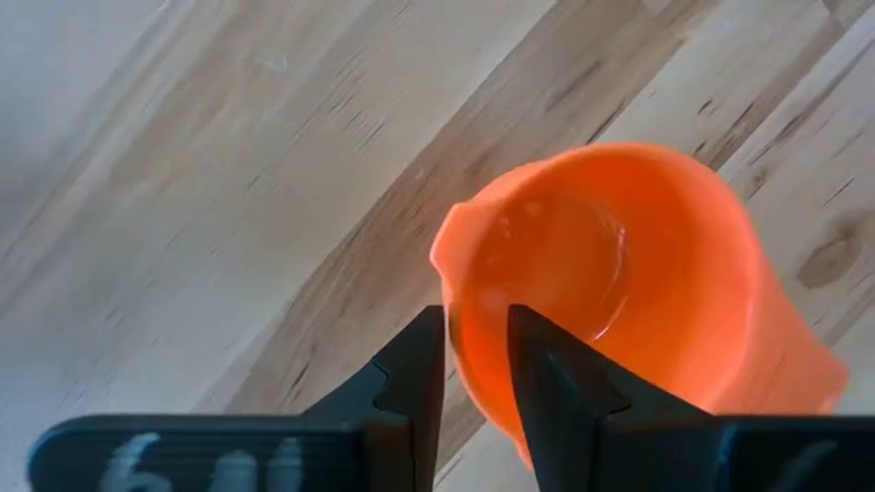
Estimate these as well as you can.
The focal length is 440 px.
Does aligning the hand with the orange-yellow cup at (603, 238) involve moving right? yep
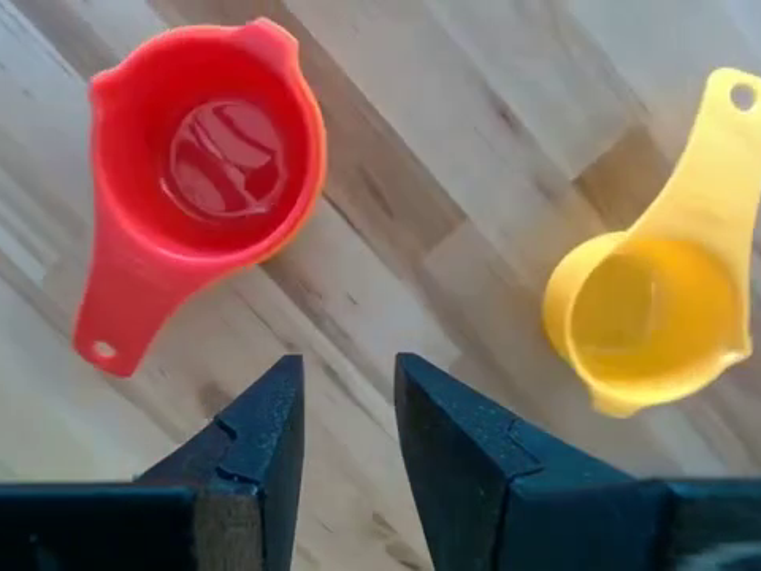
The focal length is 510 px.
Does aligning the hand with the small yellow plastic measuring cup at (647, 298) involve moving right? yep
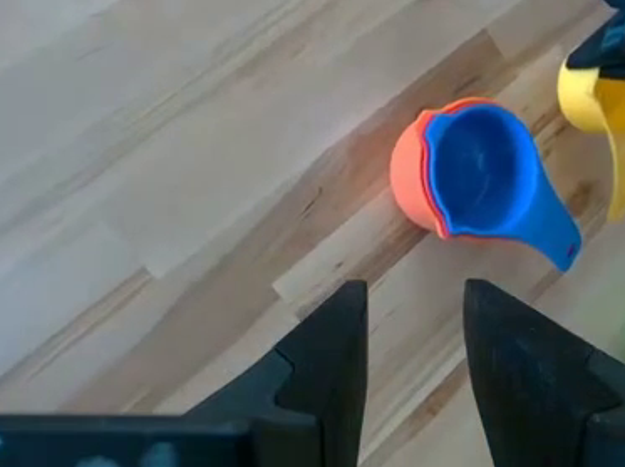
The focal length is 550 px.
Does aligning the hand with the blue cup at (493, 191) involve moving right? yep
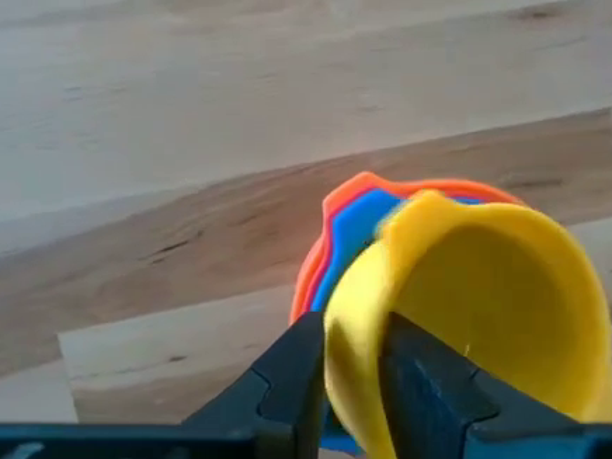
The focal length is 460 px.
Does aligning the hand with the yellow cup at (480, 270) involve moving right? yep
